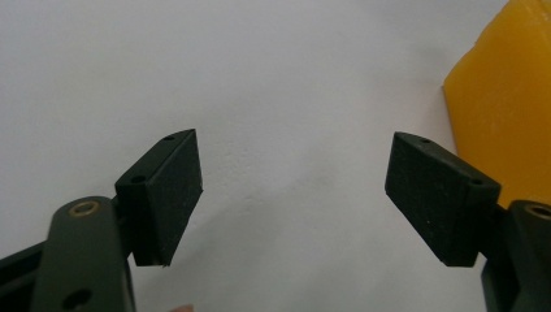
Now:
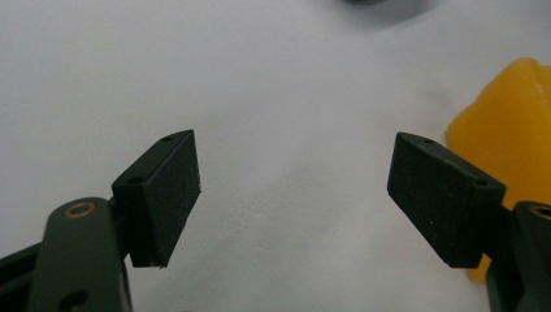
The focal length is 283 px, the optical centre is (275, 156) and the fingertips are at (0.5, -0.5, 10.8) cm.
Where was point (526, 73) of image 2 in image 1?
[530, 3]
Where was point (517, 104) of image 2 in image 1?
[522, 37]
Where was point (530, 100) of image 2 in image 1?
[536, 29]
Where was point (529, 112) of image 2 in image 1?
[535, 42]
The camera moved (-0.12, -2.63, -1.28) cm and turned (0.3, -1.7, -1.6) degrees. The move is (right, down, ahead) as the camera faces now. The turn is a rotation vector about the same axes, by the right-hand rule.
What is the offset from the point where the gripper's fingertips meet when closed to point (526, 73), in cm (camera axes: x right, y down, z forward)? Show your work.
In image 1: (530, 3)
Lens distortion: small
With the camera's turn undone = (530, 3) rotated by (-0.3, 1.7, 1.6) degrees = (549, 8)
Disparity in y = 8 - 73 = -65 px
Pixels from centre = 8 - 156 = -148 px
Depth = (focal length * move down - pixels from centre * move ahead) / disparity = (283 * (-2.63) - (-148) * (-1.28)) / (-65) = (-744.29 - 189.44) / (-65) = -933.73 / (-65) = 14.4 cm
Right of the camera = (x - centre x) * depth / focal length = (526 - 275) * 14.4 / 283 = 12.8 cm
Down from the camera = (y - centre y) * depth / focal length = (73 - 156) * 14.4 / 283 = -4.2 cm
Offset = (right, down, depth) - fingertips = (12.8, -4.2, 14.4) - (0.5, -0.5, 10.8) = (12.3, -3.7, 3.6) cm
Between the fingers? no
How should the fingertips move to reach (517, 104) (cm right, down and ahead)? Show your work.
In image 1: (522, 37)
Lens distortion: small
With the camera's turn undone = (522, 37) rotated by (-0.3, 1.7, 1.6) degrees = (540, 43)
Disparity in y = 43 - 104 = -61 px
Pixels from centre = 43 - 156 = -113 px
Depth = (focal length * move down - pixels from centre * move ahead) / disparity = (283 * (-2.63) - (-113) * (-1.28)) / (-61) = (-744.29 - 144.64) / (-61) = -888.93 / (-61) = 14.6 cm
Right of the camera = (x - centre x) * depth / focal length = (517 - 275) * 14.6 / 283 = 12.5 cm
Down from the camera = (y - centre y) * depth / focal length = (104 - 156) * 14.6 / 283 = -2.7 cm
Offset = (right, down, depth) - fingertips = (12.5, -2.7, 14.6) - (0.5, -0.5, 10.8) = (12.0, -2.2, 3.8) cm
Between the fingers? no
